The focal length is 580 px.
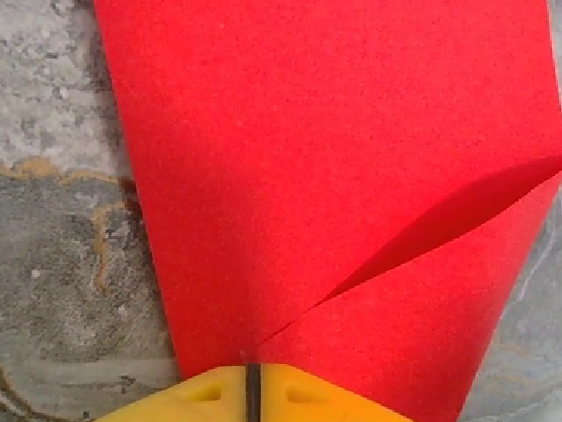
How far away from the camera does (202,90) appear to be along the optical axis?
0.246ft

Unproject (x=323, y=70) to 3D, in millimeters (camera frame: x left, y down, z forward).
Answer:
(-6, -21, 86)

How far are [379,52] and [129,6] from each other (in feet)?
0.14

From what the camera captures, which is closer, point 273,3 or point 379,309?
point 273,3

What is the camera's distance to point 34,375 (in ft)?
0.24

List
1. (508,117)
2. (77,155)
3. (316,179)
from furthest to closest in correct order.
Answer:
(508,117) > (316,179) > (77,155)

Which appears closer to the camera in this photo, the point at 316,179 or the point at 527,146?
the point at 316,179

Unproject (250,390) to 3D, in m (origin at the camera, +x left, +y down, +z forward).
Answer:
(0.004, 0.025, 0.081)

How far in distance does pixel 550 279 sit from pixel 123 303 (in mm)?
118

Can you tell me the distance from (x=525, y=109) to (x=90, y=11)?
0.09 meters

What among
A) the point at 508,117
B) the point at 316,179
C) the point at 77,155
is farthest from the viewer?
the point at 508,117

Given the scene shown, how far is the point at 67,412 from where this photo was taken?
0.08 meters

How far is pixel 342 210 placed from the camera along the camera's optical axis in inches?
3.78

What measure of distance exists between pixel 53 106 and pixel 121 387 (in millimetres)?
41

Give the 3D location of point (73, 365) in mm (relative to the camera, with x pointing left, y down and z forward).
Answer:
(28, 21, 76)

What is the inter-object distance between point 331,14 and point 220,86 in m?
0.02

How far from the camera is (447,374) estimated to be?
4.96 inches

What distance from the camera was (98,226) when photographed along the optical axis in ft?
0.24

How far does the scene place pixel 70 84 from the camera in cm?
6.7

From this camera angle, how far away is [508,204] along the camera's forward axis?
0.12 m

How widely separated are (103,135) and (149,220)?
13 millimetres

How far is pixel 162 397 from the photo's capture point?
7.8 centimetres

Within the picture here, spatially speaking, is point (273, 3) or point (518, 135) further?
point (518, 135)
